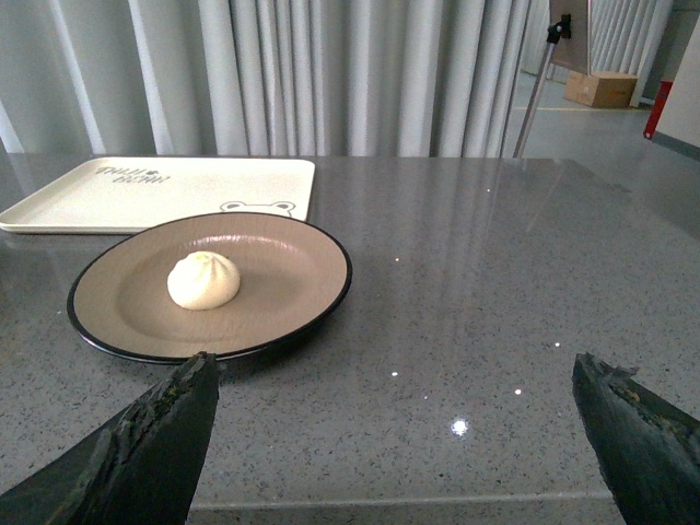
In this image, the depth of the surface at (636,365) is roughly 34cm.
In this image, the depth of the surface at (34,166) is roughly 74cm.
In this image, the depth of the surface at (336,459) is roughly 27cm.
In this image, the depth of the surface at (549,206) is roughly 62cm.
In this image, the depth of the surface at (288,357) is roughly 35cm.
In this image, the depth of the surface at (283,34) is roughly 71cm.
